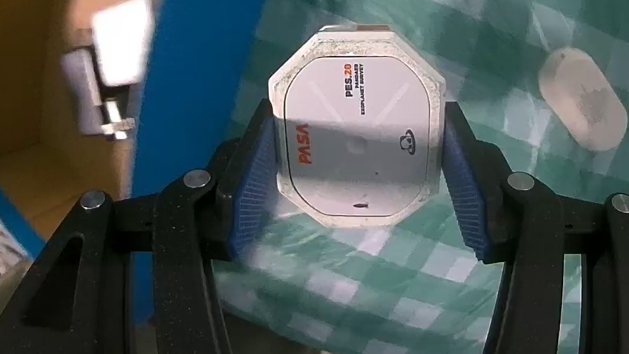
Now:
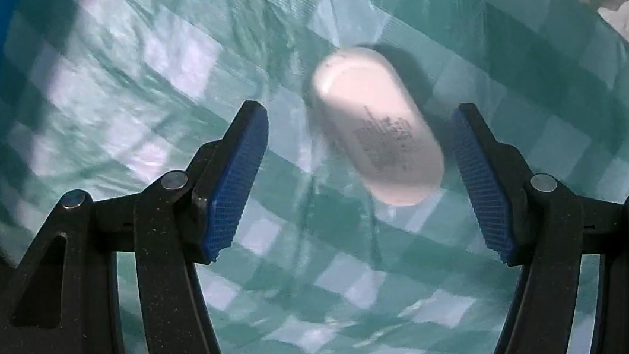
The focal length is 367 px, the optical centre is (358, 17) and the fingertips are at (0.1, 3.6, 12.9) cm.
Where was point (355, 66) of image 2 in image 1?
[571, 60]
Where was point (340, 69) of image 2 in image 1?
[562, 65]
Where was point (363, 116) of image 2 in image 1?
[581, 92]
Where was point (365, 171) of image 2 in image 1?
[582, 131]
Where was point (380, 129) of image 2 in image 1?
[591, 99]
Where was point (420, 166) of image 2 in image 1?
[614, 119]
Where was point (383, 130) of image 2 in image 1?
[593, 99]
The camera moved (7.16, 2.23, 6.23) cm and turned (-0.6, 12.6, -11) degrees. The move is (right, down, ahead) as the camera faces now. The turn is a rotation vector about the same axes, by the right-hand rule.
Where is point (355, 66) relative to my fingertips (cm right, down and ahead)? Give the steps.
In image 1: (571, 60)
Lens distortion: too large to triangulate
Depth ~ 13.6 cm
Right of the camera = (x - centre x) * depth / focal length = (355 - 358) * 13.6 / 367 = -0.1 cm
Down from the camera = (y - centre y) * depth / focal length = (66 - 17) * 13.6 / 367 = 1.8 cm
Offset = (right, down, depth) - fingertips = (-0.1, 1.8, 13.6) - (0.1, 3.6, 12.9) = (-0.2, -1.8, 0.7) cm
Would closing now pinch that exact spot? maybe
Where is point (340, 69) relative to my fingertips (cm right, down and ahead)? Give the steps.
In image 1: (562, 65)
Lens distortion: too large to triangulate
Depth ~ 13.6 cm
Right of the camera = (x - centre x) * depth / focal length = (340 - 358) * 13.6 / 367 = -0.7 cm
Down from the camera = (y - centre y) * depth / focal length = (69 - 17) * 13.6 / 367 = 1.9 cm
Offset = (right, down, depth) - fingertips = (-0.7, 1.9, 13.6) - (0.1, 3.6, 12.9) = (-0.8, -1.7, 0.7) cm
Would closing now pinch that exact spot? maybe
